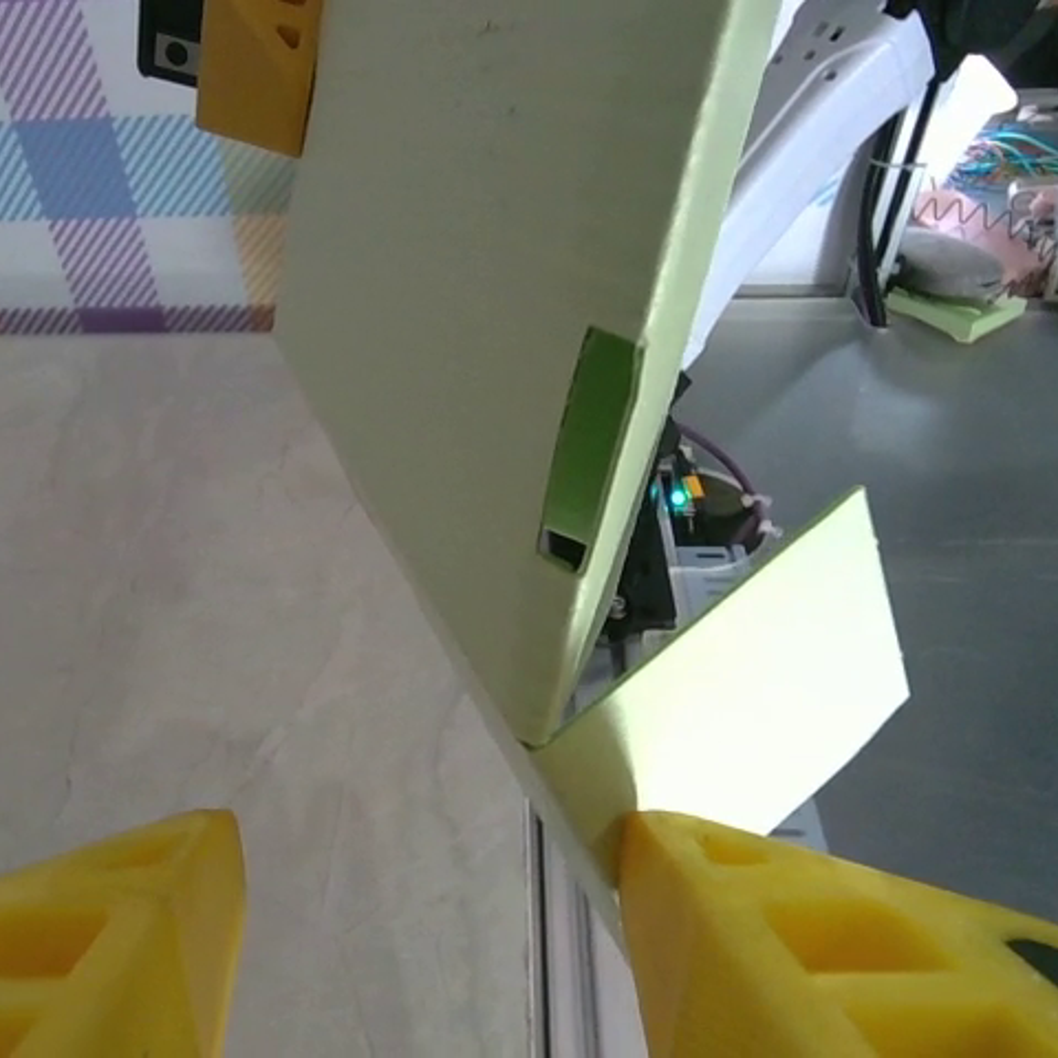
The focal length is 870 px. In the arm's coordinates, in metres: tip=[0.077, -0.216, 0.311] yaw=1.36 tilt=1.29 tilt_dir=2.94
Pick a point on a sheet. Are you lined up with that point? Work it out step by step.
Sheet: at (503, 331)
Going straight down, the gripper lands: below the picture
Offset right in the picture ≈ 0.010 m
Offset up in the picture ≈ 0.048 m
Picture right, in the arm's axes = (cos(yaw), sin(yaw)) = (cos(1.36), sin(1.36)) = (0.209, 0.978)
Picture up, in the arm's axes = (-sin(yaw), cos(yaw)) = (-0.978, 0.209)
Move = offset right × picture right + offset up × picture up = 0.010 × (0.209, 0.978) + 0.048 × (-0.978, 0.209) = (-0.045, 0.020) m
Target = tip + move = (0.077, -0.216) + (-0.045, 0.020) = (0.032, -0.196) m
Distance to move = √((-0.045)² + 0.020²) = 0.049 m
Lined up (within 0.02 m)? 0.049 ≥ 0.02, so no
